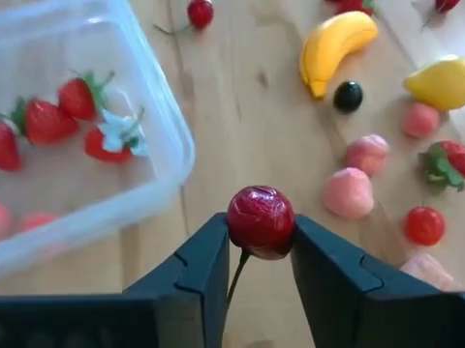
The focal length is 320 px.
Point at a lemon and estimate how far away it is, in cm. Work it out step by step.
Position in the image: (448, 82)
Edges: (435, 62), (459, 108)
Span in the image = √((459 - 435)² + (108 - 62)²) = 52 px
True span ≈ 4.1 cm
Depth = focal length × true span / span in the image = 320 × 4.1 / 52 = 25.2 cm
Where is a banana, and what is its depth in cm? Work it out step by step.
Position in the image: (335, 43)
Edges: (311, 31), (342, 58)
Span in the image = √((342 - 311)² + (58 - 31)²) = 41 px
True span ≈ 3.6 cm
Depth = focal length × true span / span in the image = 320 × 3.6 / 41 = 28.1 cm
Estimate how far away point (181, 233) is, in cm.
21.4
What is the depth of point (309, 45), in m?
0.266
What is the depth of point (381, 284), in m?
0.061
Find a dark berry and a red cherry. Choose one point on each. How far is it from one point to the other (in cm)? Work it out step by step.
Dark berry: at (348, 95), depth ≈ 24.9 cm
Red cherry: at (261, 221), depth ≈ 8.9 cm
Offset across the image ≈ 11.1 cm
Depth offset = 24.9 - 8.9 = 16.0 cm
Straight-line distance = √(offset across the image² + depth offset²) = √(11.1² + 16.0²) = 19.5 cm
